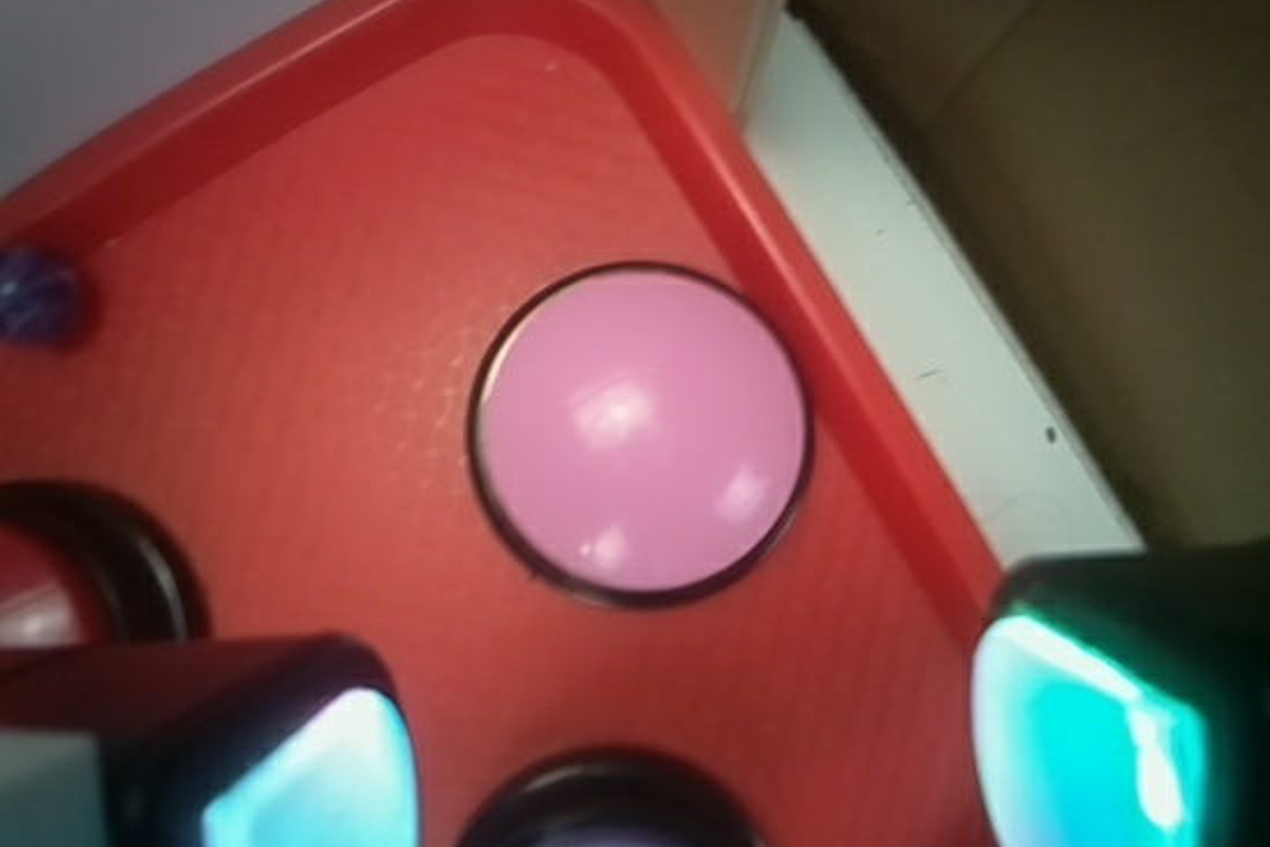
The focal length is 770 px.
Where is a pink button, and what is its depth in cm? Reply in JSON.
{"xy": [639, 417], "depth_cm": 16.8}
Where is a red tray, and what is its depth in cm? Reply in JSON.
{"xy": [315, 227], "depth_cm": 19.7}
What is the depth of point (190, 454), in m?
0.19
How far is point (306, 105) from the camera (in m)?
0.20
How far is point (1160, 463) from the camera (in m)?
0.20
